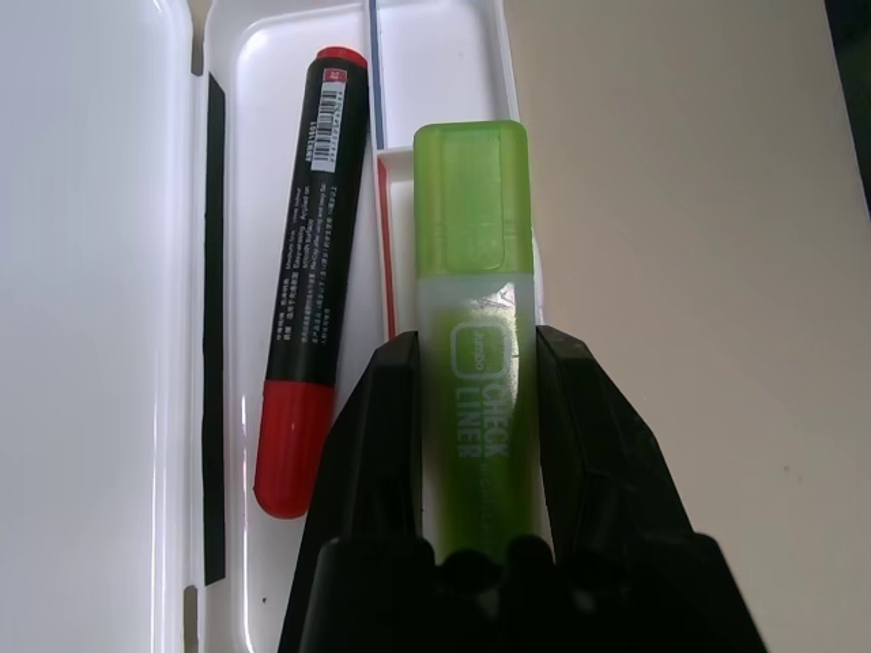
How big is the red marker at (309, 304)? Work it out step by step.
True size ≈ 12.5 cm
Edges: (284, 517), (341, 48)
Size in pixels = sqrt((341 - 284)^2 + (517 - 48)^2) = 472 px
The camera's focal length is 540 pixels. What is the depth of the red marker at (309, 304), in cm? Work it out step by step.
Distance from the camera = focal length * true size / size in pixels = 540 * 12.5 / 472 = 14.3 cm
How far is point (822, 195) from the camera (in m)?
0.141
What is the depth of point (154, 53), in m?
0.148
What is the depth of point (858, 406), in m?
0.131
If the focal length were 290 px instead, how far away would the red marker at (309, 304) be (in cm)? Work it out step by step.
Distance from the camera = focal length * true size / size in pixels = 290 * 12.5 / 472 = 7.7 cm
